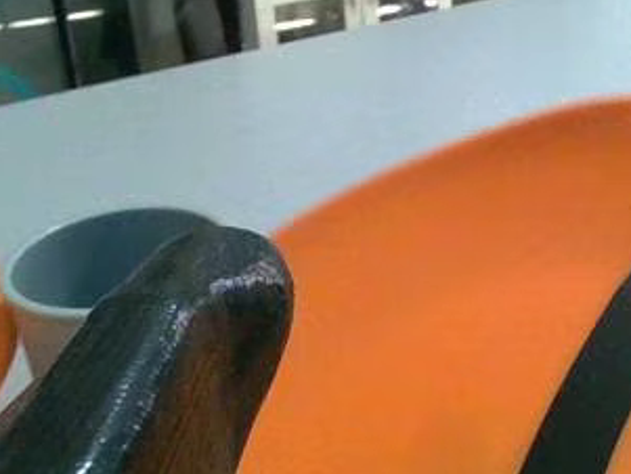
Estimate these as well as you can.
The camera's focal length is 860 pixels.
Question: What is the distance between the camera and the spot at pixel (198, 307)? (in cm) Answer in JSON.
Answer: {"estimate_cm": 8.0}

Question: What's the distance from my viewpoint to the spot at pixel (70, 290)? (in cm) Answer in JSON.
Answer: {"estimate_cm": 33.9}

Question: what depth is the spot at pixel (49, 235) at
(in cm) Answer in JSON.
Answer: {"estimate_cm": 34.0}

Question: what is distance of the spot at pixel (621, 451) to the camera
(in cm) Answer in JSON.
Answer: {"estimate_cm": 17.4}

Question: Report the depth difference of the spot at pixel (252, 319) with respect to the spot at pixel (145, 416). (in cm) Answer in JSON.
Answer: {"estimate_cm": 2.4}

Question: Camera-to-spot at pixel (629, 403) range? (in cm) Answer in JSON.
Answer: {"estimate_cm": 18.2}

